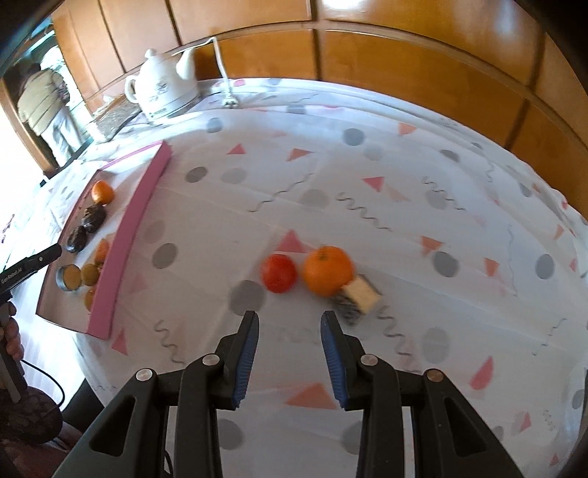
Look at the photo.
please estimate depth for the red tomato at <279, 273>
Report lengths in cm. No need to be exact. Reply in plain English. The distance from the camera to the red tomato at <279, 273> is 17 centimetres.
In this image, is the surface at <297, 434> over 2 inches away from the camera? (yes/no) Yes
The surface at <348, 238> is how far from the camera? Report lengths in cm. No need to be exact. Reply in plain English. Along the camera's viewing axis, the surface at <348, 238> is 20 centimetres out.
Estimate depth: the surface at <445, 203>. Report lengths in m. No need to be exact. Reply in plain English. The camera sees the surface at <445, 203> at a depth of 0.21 metres.
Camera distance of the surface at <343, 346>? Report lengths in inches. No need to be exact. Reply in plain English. From the lens, the surface at <343, 346> is about 3 inches away.
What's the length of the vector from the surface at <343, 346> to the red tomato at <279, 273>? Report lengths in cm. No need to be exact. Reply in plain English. Going straight from the surface at <343, 346> to the red tomato at <279, 273> covers 9 centimetres.
